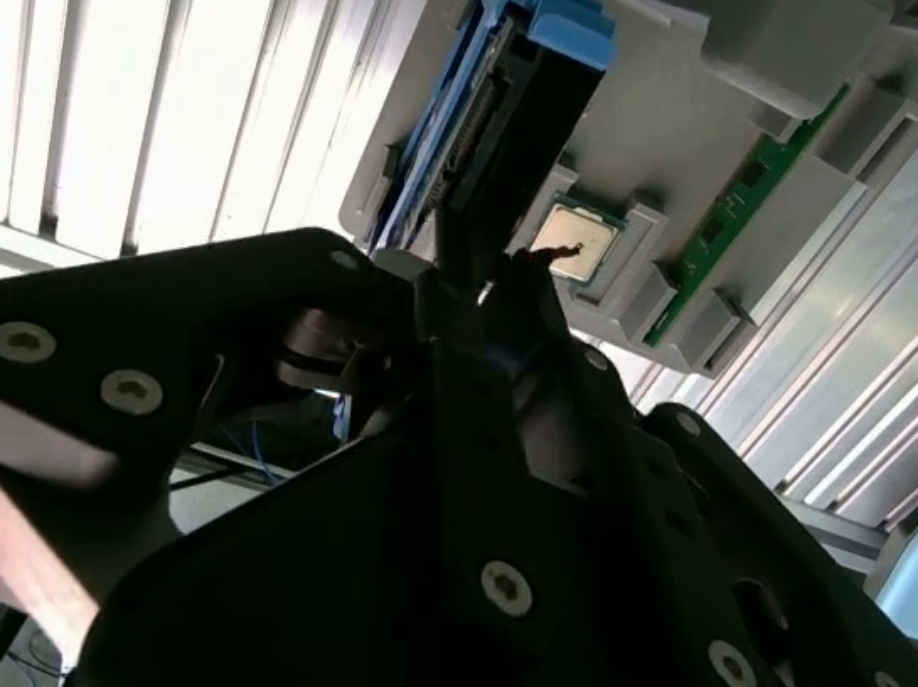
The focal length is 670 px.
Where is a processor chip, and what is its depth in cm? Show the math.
Position in the image: (578, 228)
Endpoints: (542, 224), (602, 258)
Size in pixels = sqrt((602 - 542)^2 + (258 - 224)^2) = 69 px
Real size ≈ 3.3 cm
Depth = focal length * real size / size in pixels = 670 * 3.3 / 69 = 32.0 cm
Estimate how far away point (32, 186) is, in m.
0.315
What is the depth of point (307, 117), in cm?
29.6
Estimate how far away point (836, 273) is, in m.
0.329
